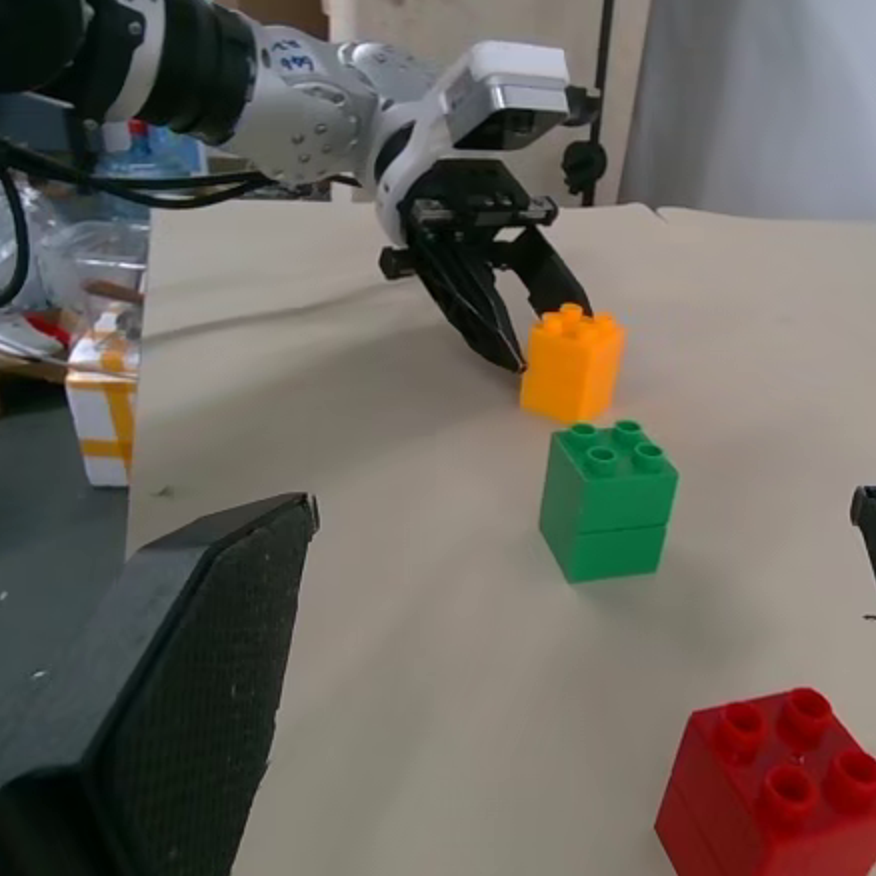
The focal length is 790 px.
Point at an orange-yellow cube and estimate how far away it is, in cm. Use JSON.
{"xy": [575, 349], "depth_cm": 32.3}
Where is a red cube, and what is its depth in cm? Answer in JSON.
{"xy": [779, 817], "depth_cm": 13.6}
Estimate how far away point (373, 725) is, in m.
0.192
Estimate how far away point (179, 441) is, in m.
0.298
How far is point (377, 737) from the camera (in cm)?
18.9
